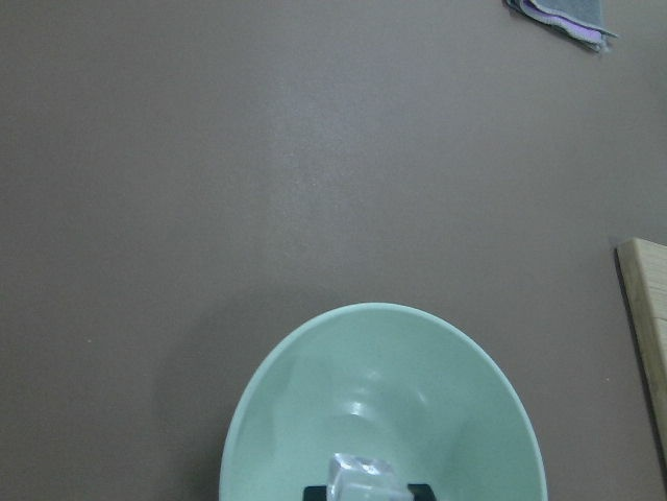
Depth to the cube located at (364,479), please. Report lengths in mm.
The camera is 149 mm from the cube located at (364,479).
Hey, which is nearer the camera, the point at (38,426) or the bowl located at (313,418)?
The point at (38,426) sits closer.
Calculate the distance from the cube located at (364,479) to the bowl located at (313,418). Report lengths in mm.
Around 79 mm, point to point.
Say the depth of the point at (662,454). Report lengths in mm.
Close to 308 mm.
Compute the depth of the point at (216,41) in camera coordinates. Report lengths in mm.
It's about 300 mm away.
